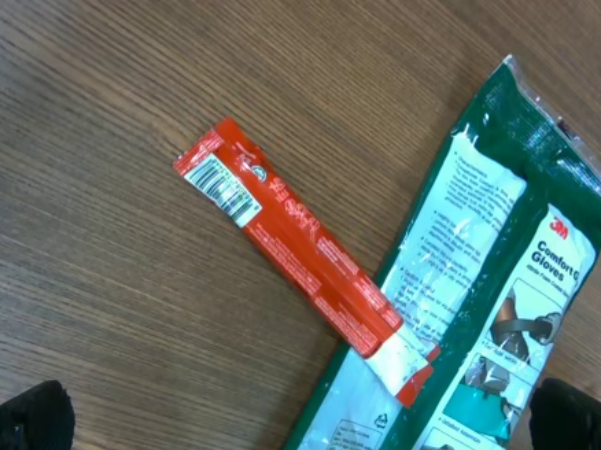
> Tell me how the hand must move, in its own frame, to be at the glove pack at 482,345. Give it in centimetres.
9.6 cm right, 8.0 cm down, 12.1 cm forward
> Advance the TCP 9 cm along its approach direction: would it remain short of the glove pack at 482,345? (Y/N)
Y
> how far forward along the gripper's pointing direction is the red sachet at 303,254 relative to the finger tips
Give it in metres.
about 0.108 m
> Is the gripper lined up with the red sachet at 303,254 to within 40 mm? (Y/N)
Y
